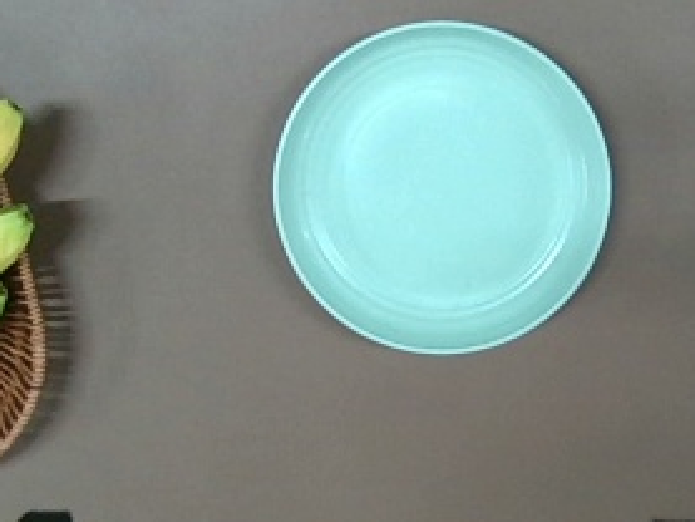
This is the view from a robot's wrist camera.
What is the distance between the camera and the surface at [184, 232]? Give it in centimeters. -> 61.3 cm.
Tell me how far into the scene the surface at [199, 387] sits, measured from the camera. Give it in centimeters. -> 63.7 cm.
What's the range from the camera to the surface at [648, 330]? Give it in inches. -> 23.7 in.
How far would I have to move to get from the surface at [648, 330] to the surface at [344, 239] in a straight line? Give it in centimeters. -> 19.8 cm.
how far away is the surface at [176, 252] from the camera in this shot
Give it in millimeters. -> 617 mm.
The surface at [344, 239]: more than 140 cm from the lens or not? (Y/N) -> N.
